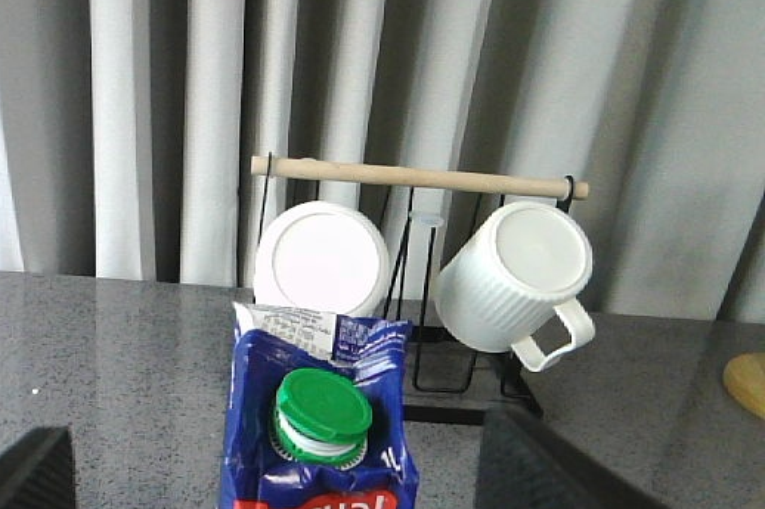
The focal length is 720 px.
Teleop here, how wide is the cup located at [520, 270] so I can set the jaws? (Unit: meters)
About 0.097 m.
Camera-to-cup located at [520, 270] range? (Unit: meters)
Its depth is about 0.464 m.
